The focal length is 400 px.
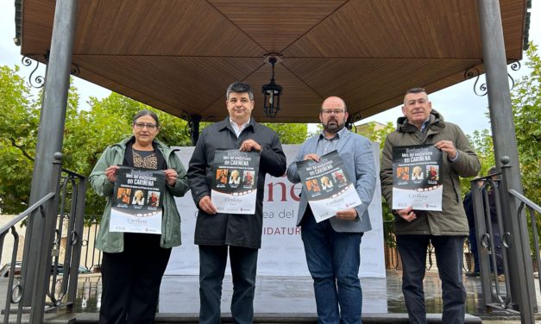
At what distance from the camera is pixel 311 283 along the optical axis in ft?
18.5

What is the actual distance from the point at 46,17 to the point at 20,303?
3.15 meters

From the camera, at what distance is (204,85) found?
6.71 metres

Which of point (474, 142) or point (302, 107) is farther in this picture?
point (474, 142)

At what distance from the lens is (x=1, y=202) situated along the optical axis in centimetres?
1233

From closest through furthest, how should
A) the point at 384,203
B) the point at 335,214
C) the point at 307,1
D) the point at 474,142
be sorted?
1. the point at 335,214
2. the point at 307,1
3. the point at 384,203
4. the point at 474,142

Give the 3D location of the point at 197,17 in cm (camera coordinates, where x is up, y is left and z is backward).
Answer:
(165, 84, -461)

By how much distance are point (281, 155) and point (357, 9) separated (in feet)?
7.64

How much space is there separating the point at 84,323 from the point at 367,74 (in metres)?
4.98

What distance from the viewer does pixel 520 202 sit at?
2.98m

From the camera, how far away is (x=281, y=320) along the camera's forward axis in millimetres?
3246

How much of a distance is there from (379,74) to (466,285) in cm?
356

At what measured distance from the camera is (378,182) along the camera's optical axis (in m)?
6.04

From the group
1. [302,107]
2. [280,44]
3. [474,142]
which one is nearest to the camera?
[280,44]

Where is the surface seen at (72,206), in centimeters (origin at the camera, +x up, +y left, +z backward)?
(-43, 190, -386)

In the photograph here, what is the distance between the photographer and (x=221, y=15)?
4.59 meters

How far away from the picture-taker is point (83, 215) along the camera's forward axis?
3.95 metres

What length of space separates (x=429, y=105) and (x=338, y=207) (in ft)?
3.76

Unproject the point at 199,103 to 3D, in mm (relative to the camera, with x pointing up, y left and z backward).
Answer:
(1103, 1340, -7633)

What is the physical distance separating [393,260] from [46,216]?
1142 cm

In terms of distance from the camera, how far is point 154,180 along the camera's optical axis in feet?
9.78

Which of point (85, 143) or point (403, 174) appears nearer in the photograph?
point (403, 174)

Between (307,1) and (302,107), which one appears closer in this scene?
(307,1)
